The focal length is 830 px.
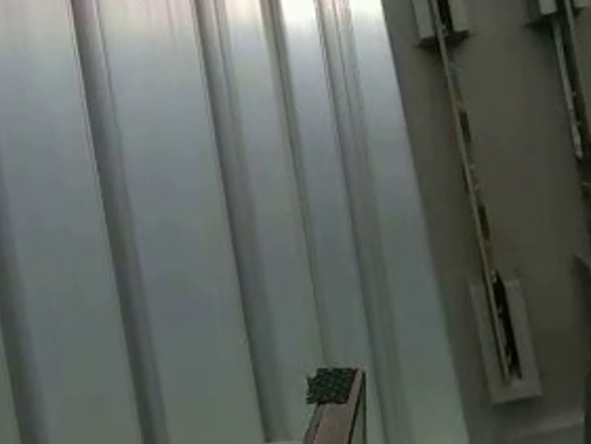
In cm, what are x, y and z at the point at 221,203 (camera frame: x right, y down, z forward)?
(-2.3, -0.7, 27.8)

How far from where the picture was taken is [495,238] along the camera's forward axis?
0.26 m

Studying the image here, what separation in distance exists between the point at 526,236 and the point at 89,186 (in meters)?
0.14

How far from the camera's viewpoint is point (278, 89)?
0.27m

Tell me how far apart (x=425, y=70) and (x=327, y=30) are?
3.6 cm

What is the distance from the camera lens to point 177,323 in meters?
0.28

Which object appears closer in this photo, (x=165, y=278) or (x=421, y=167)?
(x=421, y=167)

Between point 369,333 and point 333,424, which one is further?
point 369,333

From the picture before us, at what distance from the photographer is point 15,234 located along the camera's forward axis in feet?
0.95

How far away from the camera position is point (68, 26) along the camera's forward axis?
0.914 ft

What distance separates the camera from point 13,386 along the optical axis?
0.968ft

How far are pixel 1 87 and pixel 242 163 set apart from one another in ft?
0.27

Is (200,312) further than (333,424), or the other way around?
(200,312)

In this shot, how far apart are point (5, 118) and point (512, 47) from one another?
0.17 m

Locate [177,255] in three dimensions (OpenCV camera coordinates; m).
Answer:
(-0.037, 0.010, 0.282)

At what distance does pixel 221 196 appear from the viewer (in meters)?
0.28

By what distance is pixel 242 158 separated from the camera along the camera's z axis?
0.28 meters

